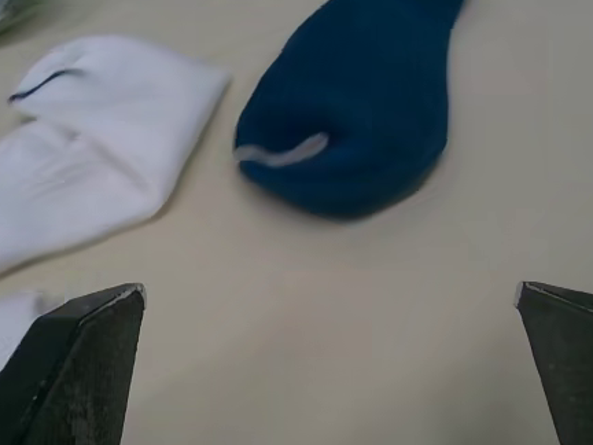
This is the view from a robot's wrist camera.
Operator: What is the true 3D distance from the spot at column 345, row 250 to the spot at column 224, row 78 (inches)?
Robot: 5.2 inches
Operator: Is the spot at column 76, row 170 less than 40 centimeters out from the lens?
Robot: Yes
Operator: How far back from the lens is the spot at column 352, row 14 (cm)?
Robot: 26.3 centimeters
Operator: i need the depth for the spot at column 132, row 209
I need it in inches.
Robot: 7.7 inches
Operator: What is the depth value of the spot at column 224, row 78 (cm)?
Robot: 27.2 centimeters
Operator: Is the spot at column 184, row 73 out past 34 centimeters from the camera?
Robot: No
